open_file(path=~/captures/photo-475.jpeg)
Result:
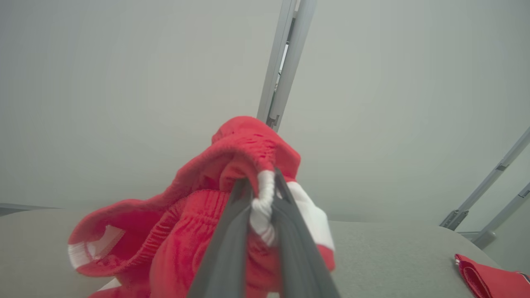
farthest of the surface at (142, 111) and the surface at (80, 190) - the surface at (80, 190)
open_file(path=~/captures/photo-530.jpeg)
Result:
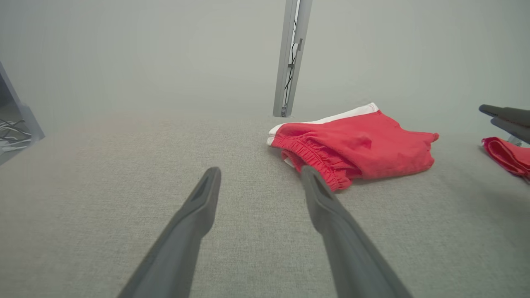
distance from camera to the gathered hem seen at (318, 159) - 23.6cm
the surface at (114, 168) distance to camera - 26.0cm
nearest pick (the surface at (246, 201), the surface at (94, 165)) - the surface at (246, 201)
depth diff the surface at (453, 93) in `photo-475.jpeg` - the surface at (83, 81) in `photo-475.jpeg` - 14.6cm
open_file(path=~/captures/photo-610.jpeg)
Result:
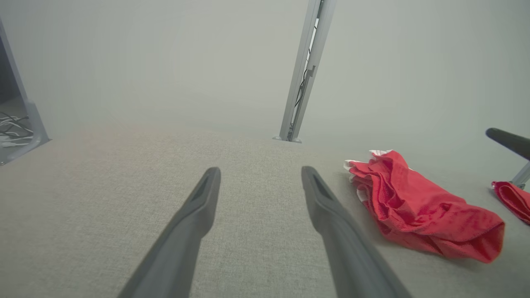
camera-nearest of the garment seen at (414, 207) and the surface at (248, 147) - the garment seen at (414, 207)
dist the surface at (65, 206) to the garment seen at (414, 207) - 37.4cm
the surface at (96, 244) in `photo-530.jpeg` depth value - 17.8cm
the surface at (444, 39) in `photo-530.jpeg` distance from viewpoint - 61.8cm
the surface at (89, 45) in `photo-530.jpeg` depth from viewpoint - 62.0cm
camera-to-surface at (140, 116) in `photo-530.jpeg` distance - 40.3cm
